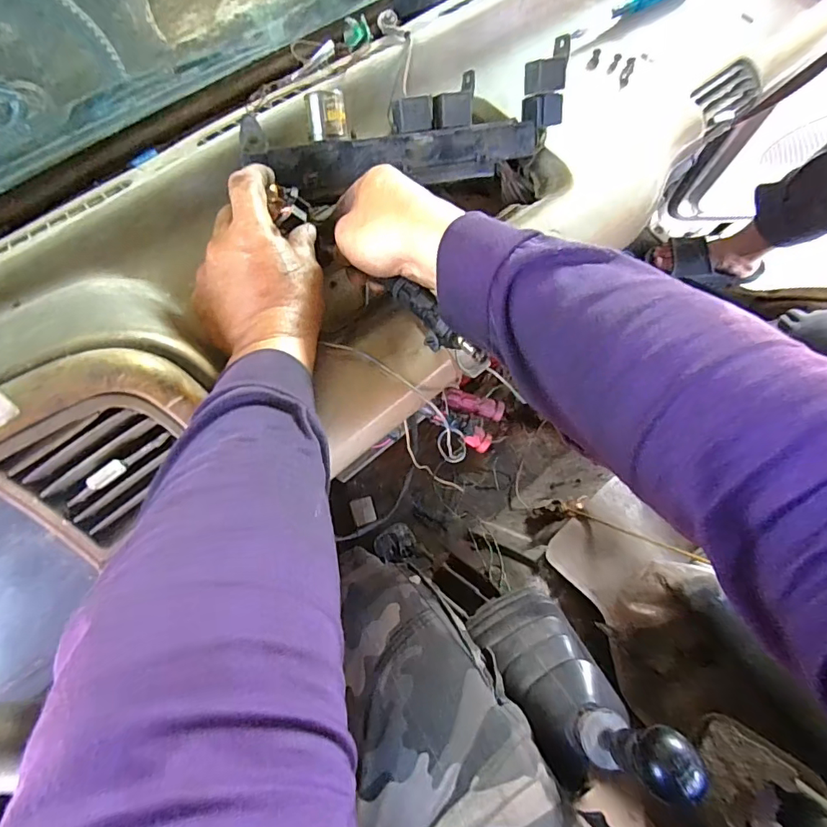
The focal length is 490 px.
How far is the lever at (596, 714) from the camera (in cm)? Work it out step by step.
Edges: (494, 598), (691, 804)
Physical size ~ 27.2 cm
Size in the image = sqrt((691 - 494)**2 + (804 - 598)**2) = 285 px
Depth = focal length * physical size / size in the image = 490 * 27.2 / 285 = 46.8 cm
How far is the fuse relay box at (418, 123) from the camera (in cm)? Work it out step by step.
Edges: (240, 160), (566, 79)
Physical size ~ 30.3 cm
Size in the image = sqrt((566 - 240)**2 + (160 - 79)**2) = 336 px
Depth = focal length * physical size / size in the image = 490 * 30.3 / 336 = 44.2 cm
